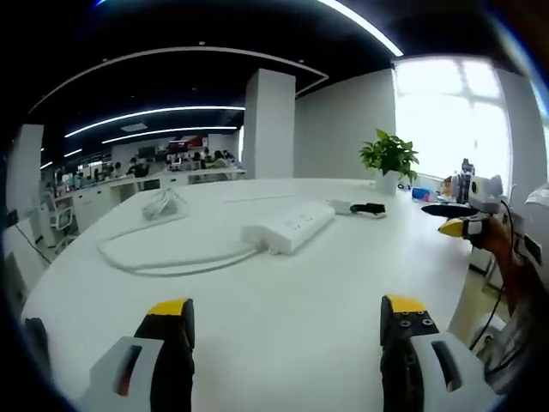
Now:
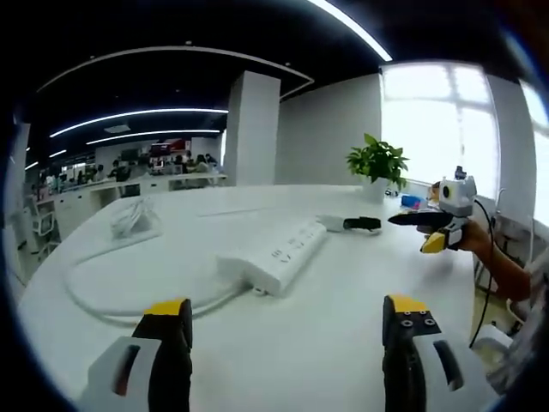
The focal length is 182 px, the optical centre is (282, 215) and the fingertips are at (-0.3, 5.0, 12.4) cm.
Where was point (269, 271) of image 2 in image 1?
[283, 234]
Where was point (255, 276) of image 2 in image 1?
[271, 239]
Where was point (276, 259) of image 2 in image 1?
[288, 227]
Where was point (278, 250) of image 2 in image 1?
[290, 221]
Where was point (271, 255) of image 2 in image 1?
[285, 224]
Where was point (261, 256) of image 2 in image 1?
[276, 224]
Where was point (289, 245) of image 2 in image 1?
[300, 218]
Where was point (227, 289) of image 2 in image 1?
[248, 248]
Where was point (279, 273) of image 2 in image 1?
[290, 236]
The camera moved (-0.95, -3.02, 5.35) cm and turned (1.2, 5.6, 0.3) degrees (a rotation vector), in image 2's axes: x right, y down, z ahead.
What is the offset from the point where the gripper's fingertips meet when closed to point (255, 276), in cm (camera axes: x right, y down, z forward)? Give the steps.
Same point in image 1: (271, 239)
Lens distortion: too large to triangulate
Depth ~ 19.4 cm
Right of the camera ~ -3.1 cm
Down from the camera ~ 6.9 cm
Offset = (right, down, depth) - fingertips = (-3.1, 6.9, 19.4) - (-0.3, 5.0, 12.4) = (-2.8, 1.9, 7.0) cm
Between the fingers? no
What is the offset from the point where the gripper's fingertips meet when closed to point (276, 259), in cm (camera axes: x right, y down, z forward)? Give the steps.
Same point in image 1: (288, 227)
Lens distortion: small
With the camera's turn undone = (288, 227) rotated by (-1.2, -5.6, -0.3) degrees = (270, 231)
Shift in y = 231 - 259 = -28 px
Pixels from centre = 231 - 215 = 16 px
Depth = (focal length * move down - pixels from centre * move ahead) / shift = (182 * (-3.02) - 16 * 5.35) / (-28) = (-549.64 - 85.6) / (-28) = -635.24 / (-28) = 22.7 cm
Right of the camera ~ -0.7 cm
Down from the camera ~ 5.7 cm
Offset = (right, down, depth) - fingertips = (-0.7, 5.7, 22.7) - (-0.3, 5.0, 12.4) = (-0.4, 0.7, 10.3) cm
Between the fingers? no
